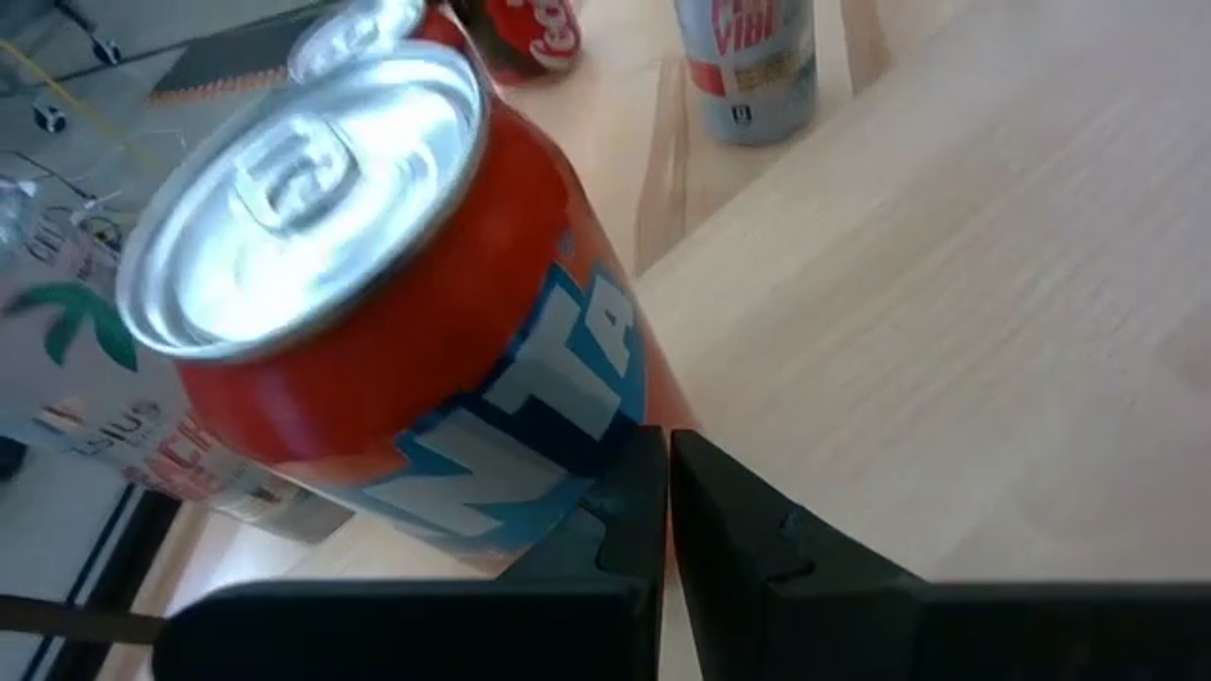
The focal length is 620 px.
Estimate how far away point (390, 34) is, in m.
0.207
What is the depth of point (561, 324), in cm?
8.4
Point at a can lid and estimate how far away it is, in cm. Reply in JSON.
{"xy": [309, 197], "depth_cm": 7.5}
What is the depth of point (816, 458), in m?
0.162
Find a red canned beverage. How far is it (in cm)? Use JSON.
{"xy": [371, 280], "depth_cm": 6.8}
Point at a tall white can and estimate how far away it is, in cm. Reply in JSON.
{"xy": [95, 403], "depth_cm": 16.6}
